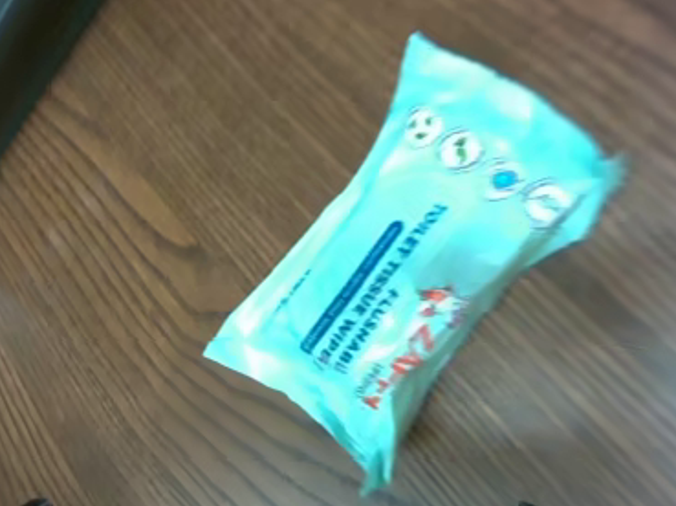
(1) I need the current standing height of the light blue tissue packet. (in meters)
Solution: Approximately 0.036 m.
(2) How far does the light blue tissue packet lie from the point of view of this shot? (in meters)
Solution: Approximately 0.172 m.
